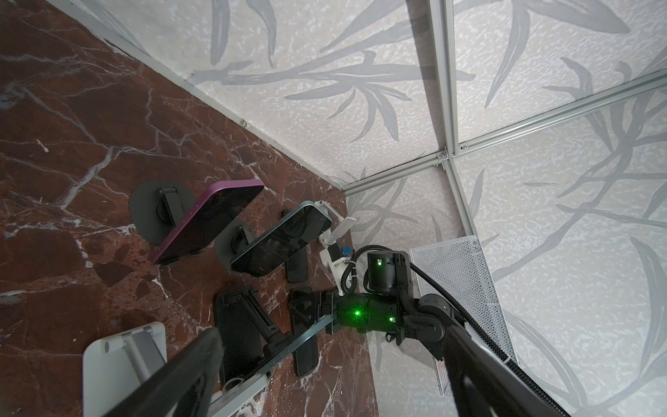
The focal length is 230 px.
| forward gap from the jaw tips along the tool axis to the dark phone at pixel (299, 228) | 8.6 in. |
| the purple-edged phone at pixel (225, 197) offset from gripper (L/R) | Left by 4.1 in. |
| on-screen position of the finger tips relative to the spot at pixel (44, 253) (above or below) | Below. |
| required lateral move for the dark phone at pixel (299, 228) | Left. |
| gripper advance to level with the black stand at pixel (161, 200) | 8.3 in. |
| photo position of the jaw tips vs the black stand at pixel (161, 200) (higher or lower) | Lower. |
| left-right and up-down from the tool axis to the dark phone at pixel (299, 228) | Left by 1.6 in, down by 3.2 in. |
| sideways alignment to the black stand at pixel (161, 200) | Left by 8.4 in. |
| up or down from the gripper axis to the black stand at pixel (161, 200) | Down. |
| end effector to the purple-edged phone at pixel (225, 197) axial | 6.1 in. |
